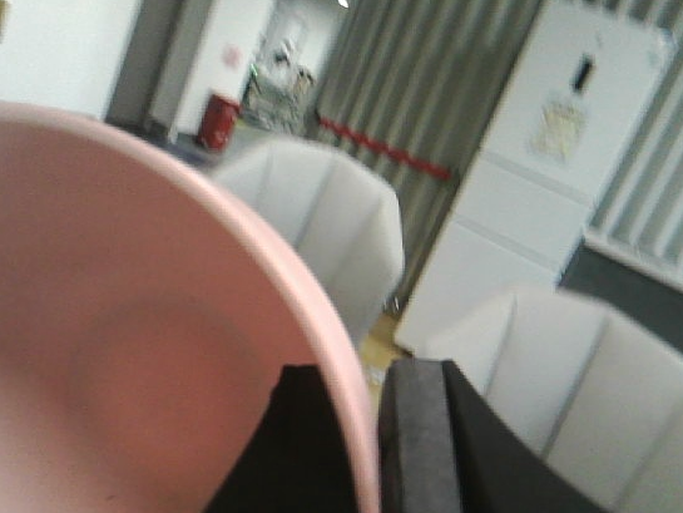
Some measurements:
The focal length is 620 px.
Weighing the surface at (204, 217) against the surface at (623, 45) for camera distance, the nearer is the surface at (204, 217).
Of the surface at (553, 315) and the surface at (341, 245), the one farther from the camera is the surface at (341, 245).
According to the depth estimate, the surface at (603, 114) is two hundred sixty-six centimetres from the camera.
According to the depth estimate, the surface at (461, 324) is ninety-eight centimetres from the camera.
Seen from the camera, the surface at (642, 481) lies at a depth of ninety centimetres.
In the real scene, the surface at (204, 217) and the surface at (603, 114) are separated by two hundred eighty-six centimetres, point to point.
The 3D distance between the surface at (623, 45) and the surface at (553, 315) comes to two hundred seven centimetres.
